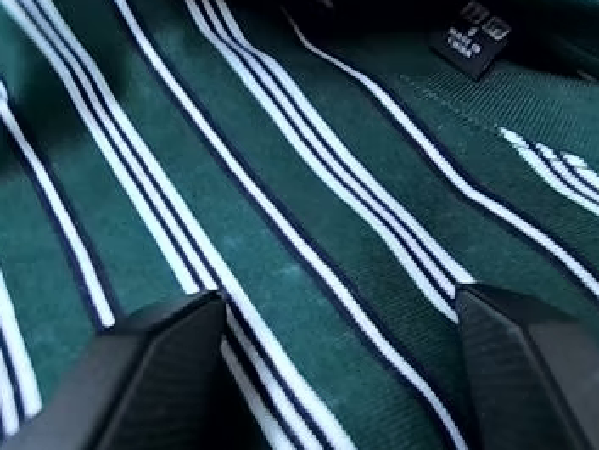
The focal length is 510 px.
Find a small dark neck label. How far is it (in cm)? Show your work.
Pixel: (470, 39)
Opposite edges: (455, 63), (493, 15)
Apparent size = √((493 - 455)² + (63 - 15)²) = 61 px
Actual size ≈ 1.6 cm
Depth = focal length × actual size / apparent size = 510 × 1.6 / 61 = 13.4 cm
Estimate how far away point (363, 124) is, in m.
0.129
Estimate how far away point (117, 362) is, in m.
0.069
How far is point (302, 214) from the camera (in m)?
0.115
